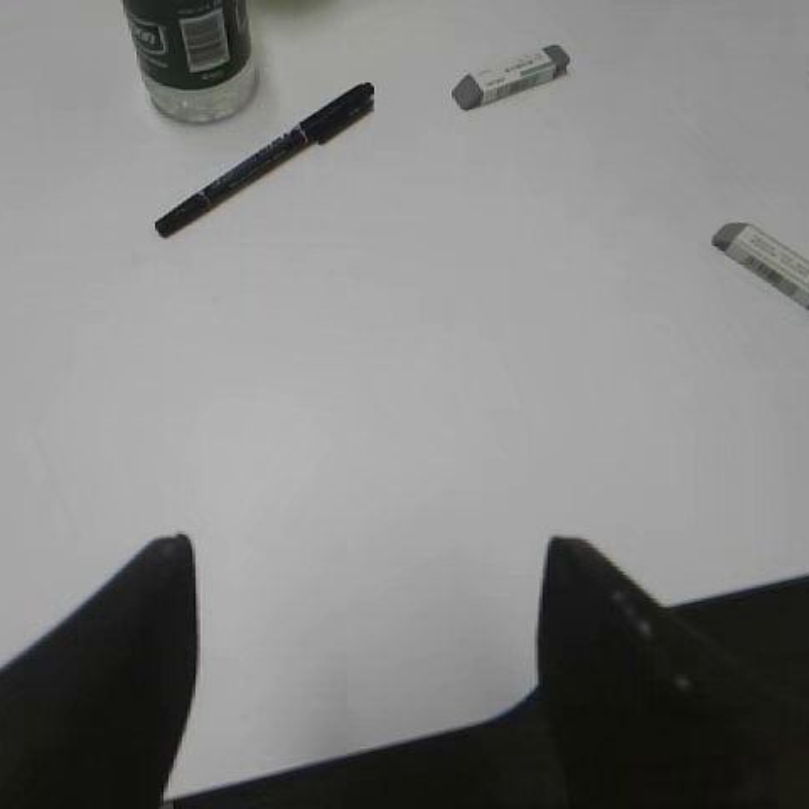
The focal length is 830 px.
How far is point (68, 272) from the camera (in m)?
0.40
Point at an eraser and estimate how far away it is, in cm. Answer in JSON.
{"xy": [782, 268], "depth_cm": 39.2}
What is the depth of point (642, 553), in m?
0.34
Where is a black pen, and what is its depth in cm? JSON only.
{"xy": [353, 105], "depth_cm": 44.2}
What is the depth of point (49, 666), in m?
0.08
